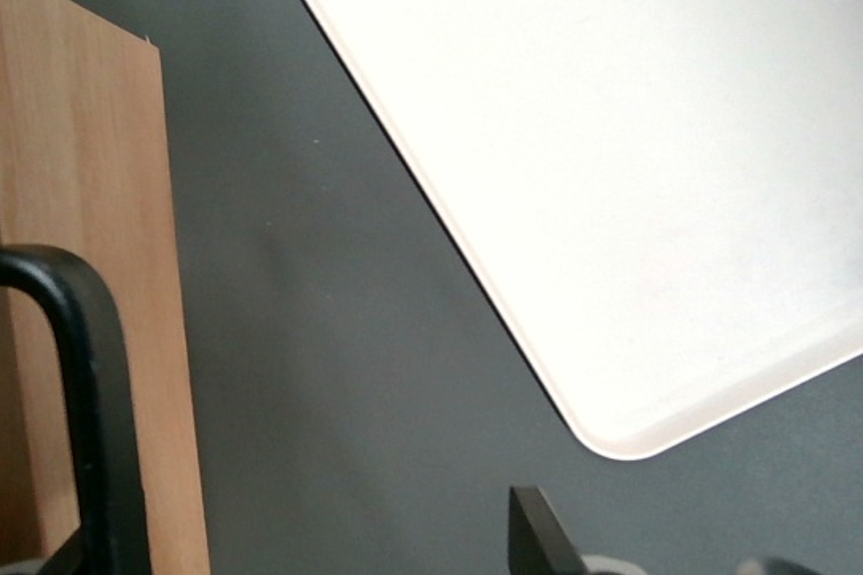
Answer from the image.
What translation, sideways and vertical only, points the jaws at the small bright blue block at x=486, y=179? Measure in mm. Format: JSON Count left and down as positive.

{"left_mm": null, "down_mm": null}

